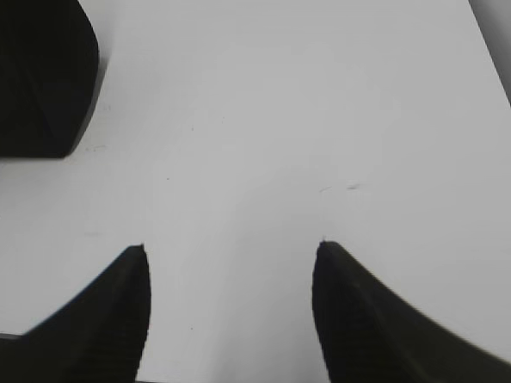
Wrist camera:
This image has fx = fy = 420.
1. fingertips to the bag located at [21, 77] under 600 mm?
Yes.
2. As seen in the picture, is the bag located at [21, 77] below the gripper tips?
No.
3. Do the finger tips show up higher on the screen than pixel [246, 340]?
Yes.
